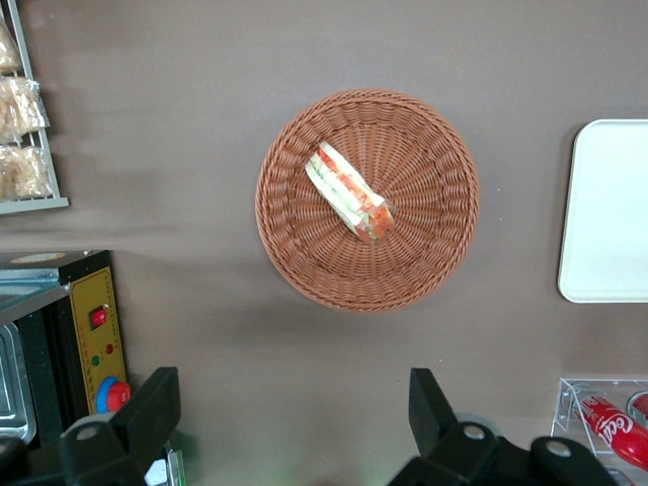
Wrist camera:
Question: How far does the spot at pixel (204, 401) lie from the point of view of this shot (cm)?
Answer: Roughly 62.7cm

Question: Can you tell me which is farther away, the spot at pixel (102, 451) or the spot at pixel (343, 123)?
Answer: The spot at pixel (343, 123)

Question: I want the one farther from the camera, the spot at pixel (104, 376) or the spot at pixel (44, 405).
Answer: The spot at pixel (104, 376)

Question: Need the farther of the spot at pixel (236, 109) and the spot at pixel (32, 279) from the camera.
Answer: The spot at pixel (236, 109)

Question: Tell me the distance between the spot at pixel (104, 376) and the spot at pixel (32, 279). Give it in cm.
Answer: Roughly 16.8cm

